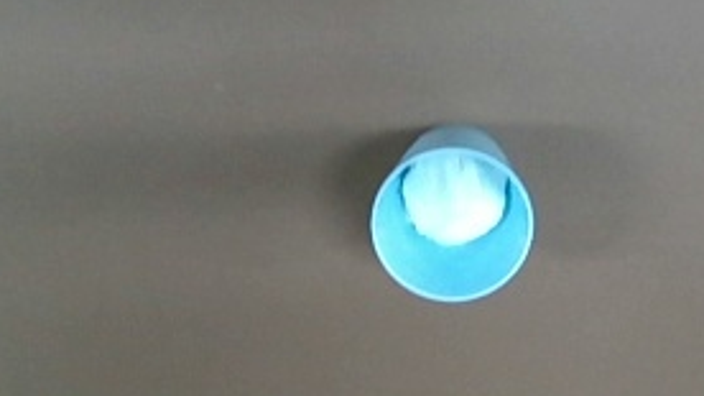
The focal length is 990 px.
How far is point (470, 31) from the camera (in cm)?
53.1
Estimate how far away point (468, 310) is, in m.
0.57
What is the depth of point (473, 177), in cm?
52.3
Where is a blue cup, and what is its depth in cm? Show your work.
Pixel: (450, 226)
Edges: (398, 164), (512, 277)
Span in the image = √((512 − 398)² + (277 − 164)²) = 161 px
Physical span ≈ 8.7 cm
Distance = focal length × physical span / span in the image = 990 × 8.7 / 161 = 53.5 cm
